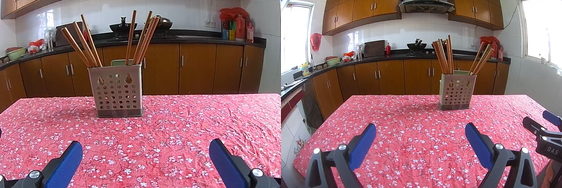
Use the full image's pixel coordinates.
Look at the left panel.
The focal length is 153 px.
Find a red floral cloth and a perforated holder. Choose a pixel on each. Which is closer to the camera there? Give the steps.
Red floral cloth: at (171, 134), depth ≈ 34.2 cm
Perforated holder: at (118, 91), depth ≈ 38.5 cm
Depths: 34.2 < 38.5
Answer: red floral cloth
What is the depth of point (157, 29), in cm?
157.4
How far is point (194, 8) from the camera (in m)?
1.779
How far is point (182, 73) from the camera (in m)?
1.559
